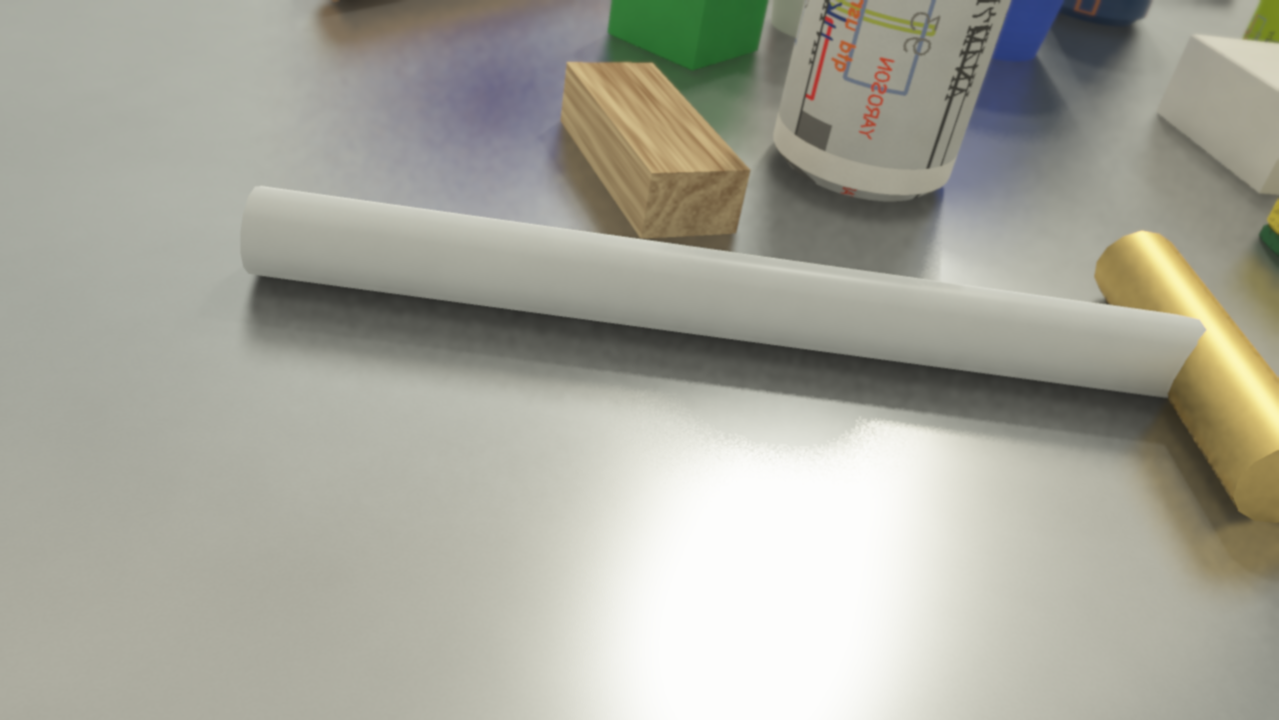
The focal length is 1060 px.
The block at (652,150) and the hammer at (816,309) differ in depth, and the closer of them is the hammer.
The z-distance from the camera to the point at (468,241) is 11 inches.
Ranking the point at (731,77) and the point at (93,210) by depth, the farther comes out as the point at (731,77).
The front-to-back separation from the point at (776,641) back to the point at (635,354) is 3 inches.
In this image, the depth of the point at (848,70) is roughly 15 inches.
The distance between the lens and the point at (633,195) is 14 inches.
